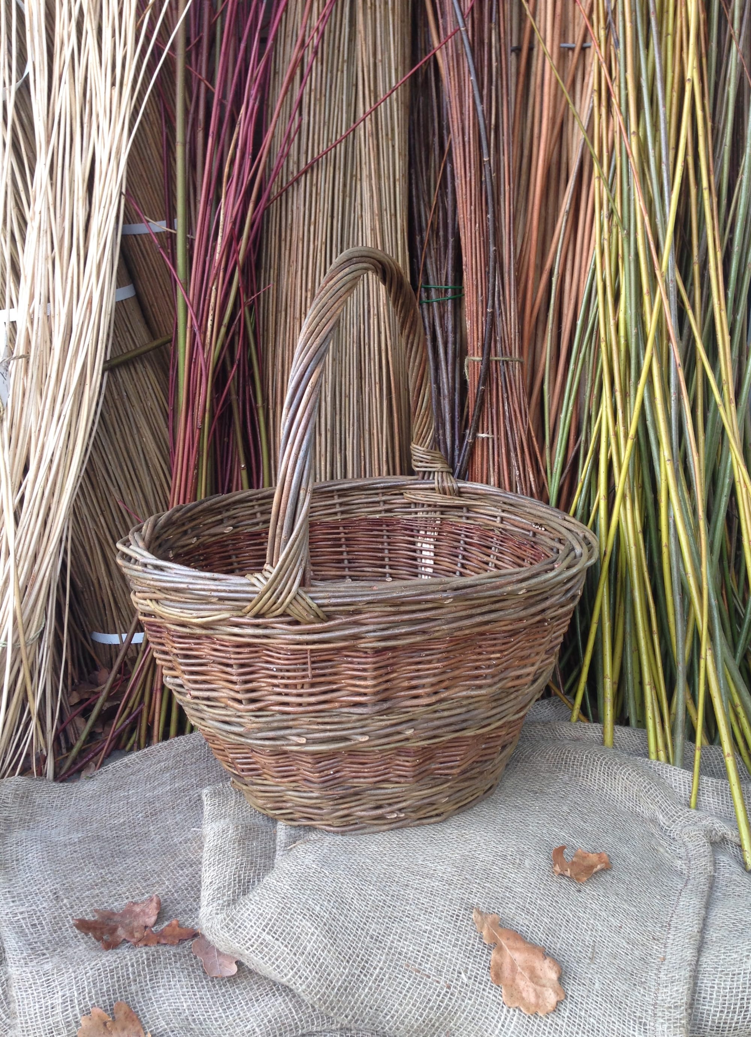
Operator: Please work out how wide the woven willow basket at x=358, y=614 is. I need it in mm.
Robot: ~387mm
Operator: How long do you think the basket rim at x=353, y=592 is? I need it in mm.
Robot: ~408mm
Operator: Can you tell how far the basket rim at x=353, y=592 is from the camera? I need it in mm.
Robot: ~896mm
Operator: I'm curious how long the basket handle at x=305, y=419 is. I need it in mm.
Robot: ~322mm
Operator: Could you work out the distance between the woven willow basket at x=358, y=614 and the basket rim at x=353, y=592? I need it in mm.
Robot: ~21mm
